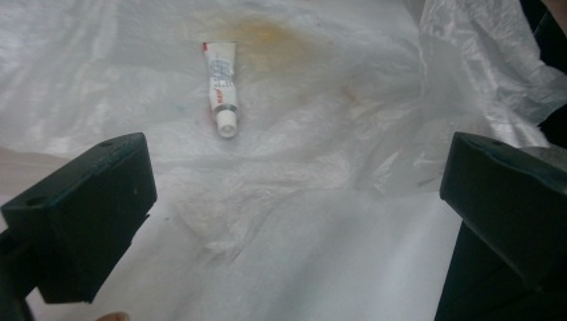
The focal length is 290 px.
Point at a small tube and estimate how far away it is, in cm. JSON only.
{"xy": [222, 87], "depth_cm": 23.8}
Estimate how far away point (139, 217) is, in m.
0.07
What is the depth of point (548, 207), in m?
0.05
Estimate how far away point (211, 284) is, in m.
0.16
